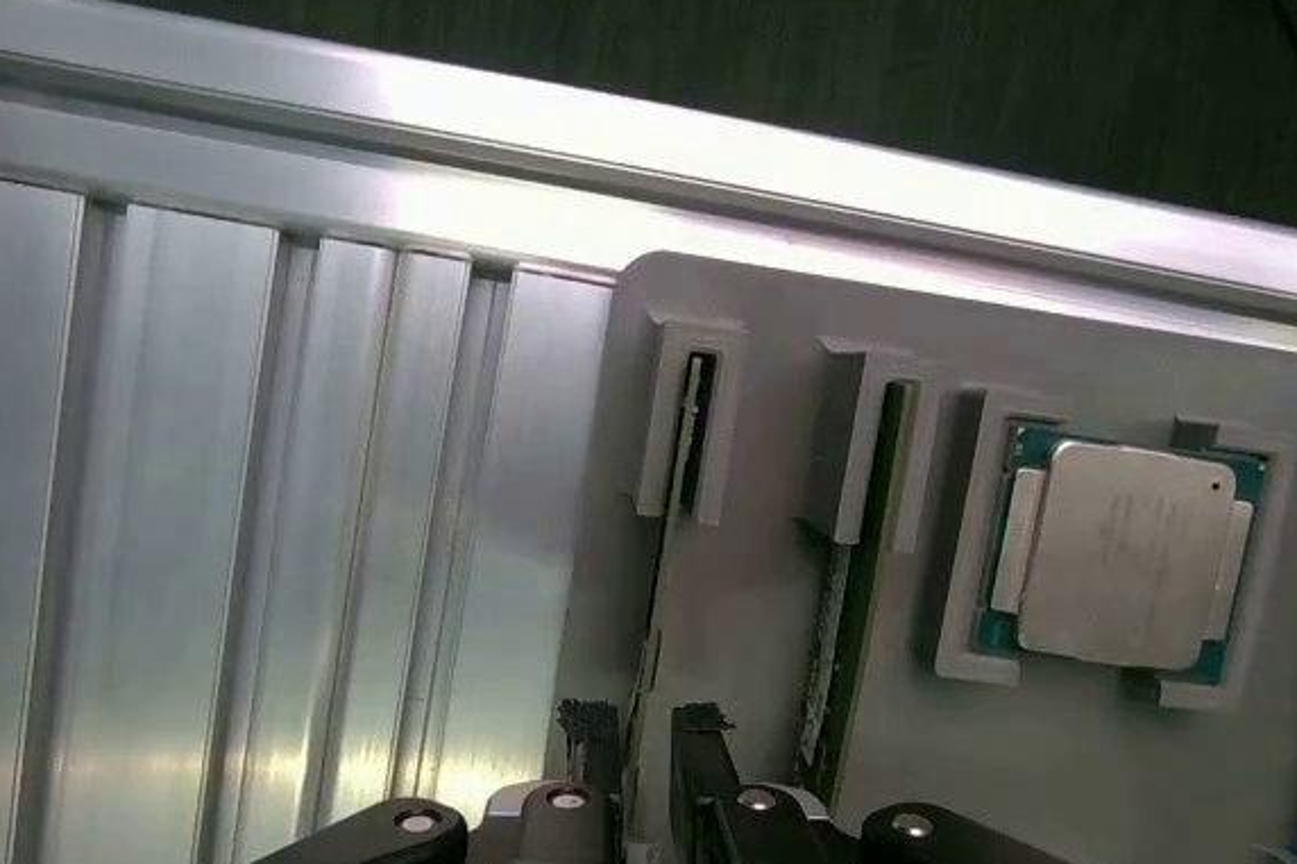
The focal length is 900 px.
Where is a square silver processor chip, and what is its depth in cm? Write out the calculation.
Pixel: (1132, 529)
Edge pixels: (1106, 662), (1147, 450)
Size in pixels = √((1147 − 1106)² + (662 − 450)²) = 216 px
True size ≈ 4.2 cm
Distance from the camera = focal length × true size / size in pixels = 900 × 4.2 / 216 = 17.5 cm
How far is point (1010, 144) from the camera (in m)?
1.014
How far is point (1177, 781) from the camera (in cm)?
19.2
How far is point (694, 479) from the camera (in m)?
0.162
